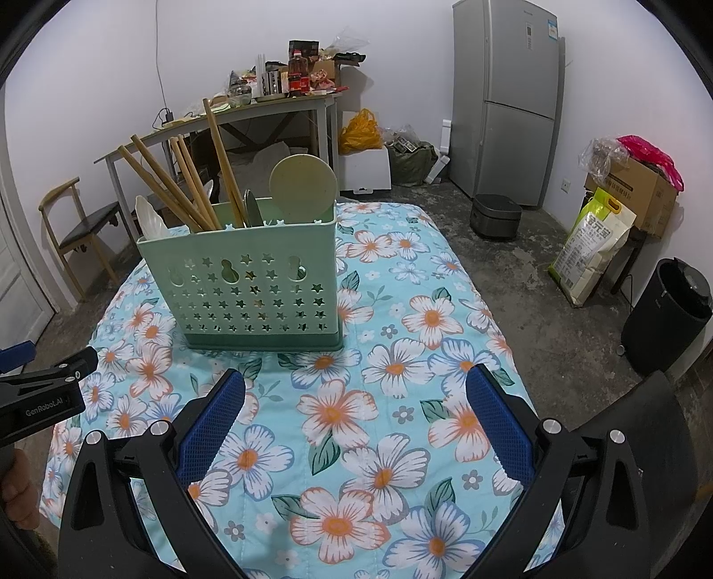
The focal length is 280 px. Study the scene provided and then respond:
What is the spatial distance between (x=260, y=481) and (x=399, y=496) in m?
0.111

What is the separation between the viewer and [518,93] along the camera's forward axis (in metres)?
1.169

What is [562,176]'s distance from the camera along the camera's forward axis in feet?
4.815

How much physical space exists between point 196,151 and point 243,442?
79.89 inches

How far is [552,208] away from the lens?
65.63 inches

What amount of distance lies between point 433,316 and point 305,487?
0.218 m

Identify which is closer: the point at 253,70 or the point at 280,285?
the point at 280,285

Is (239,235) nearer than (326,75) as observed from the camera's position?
Yes

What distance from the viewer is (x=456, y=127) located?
5.759ft

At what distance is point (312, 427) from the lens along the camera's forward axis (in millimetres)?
215

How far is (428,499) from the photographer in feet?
0.533

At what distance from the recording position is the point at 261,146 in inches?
63.78

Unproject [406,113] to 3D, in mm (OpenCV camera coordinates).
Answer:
(429, -1456, 1835)

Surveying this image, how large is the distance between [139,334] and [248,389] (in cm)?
17.8

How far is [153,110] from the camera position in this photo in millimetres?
1508

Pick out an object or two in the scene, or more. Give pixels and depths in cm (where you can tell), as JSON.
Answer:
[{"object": "beige spoon", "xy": [303, 182], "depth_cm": 20.8}, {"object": "floral tablecloth", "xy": [401, 356], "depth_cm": 26.8}, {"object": "black bin", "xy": [669, 311]}, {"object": "pale green perforated utensil holder", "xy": [253, 285], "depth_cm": 22.7}, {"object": "fridge", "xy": [508, 98], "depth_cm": 120.7}, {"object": "rice cooker", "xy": [497, 216], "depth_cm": 128.4}]

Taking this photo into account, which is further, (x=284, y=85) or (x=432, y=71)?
(x=432, y=71)

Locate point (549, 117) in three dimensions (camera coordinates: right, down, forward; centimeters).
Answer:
(138.1, -124.6, 124.4)
